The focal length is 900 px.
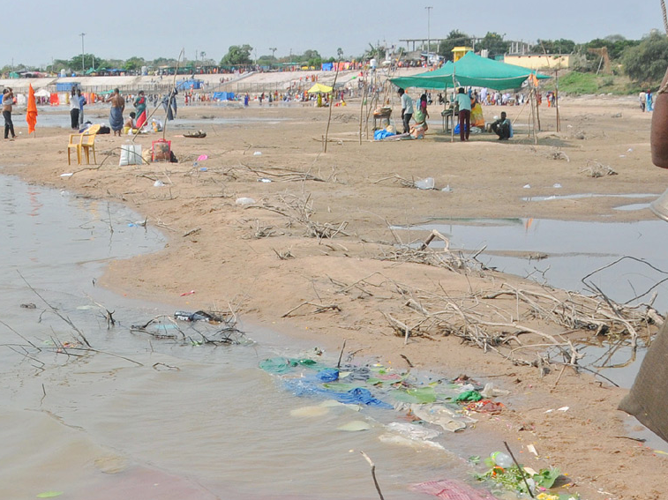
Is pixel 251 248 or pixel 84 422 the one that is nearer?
pixel 84 422

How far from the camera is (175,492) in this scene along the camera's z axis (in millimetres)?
3679

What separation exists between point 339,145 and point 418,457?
55.8ft

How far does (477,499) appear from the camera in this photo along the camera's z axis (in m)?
3.61

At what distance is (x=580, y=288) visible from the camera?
7.27 m

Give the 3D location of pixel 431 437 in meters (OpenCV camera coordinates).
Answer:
(0.46, 0.89, 4.24)

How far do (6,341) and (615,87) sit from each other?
4298cm

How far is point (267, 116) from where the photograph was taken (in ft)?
127

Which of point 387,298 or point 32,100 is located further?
point 32,100

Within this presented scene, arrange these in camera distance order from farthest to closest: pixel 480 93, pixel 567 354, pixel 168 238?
pixel 480 93
pixel 168 238
pixel 567 354

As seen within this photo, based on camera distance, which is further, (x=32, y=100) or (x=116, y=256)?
(x=32, y=100)

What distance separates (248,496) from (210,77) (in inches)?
2998

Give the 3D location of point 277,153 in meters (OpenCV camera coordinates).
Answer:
(-1.13, -1.95, 18.34)

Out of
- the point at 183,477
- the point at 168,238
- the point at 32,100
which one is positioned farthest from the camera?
the point at 32,100

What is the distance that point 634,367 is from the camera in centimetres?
526

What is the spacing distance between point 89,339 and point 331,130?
21625 mm

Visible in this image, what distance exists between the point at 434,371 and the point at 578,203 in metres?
7.67

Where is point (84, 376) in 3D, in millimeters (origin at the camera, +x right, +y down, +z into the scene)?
(-1414, 723, 5247)

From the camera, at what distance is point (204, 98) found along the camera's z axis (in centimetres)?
6100

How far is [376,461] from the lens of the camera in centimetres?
404

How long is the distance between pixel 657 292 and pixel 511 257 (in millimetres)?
1952

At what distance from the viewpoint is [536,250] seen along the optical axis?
899 cm

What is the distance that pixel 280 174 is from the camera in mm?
14506
